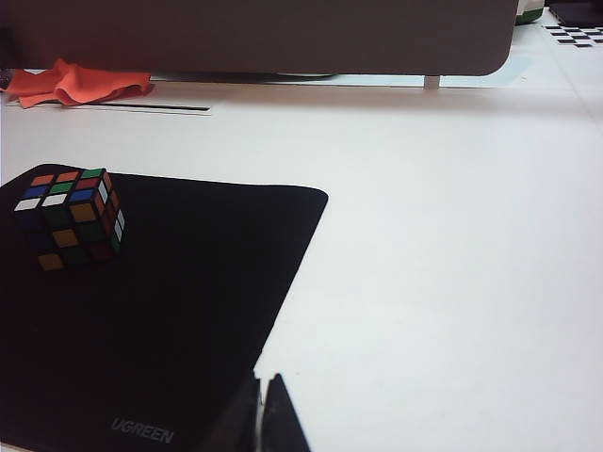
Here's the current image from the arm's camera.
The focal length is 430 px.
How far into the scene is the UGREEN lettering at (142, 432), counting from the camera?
It's roughly 8.9 inches from the lens.

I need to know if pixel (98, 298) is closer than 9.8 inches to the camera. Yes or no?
no

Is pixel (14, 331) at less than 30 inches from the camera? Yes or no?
yes

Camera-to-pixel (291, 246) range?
It's 13.9 inches away.

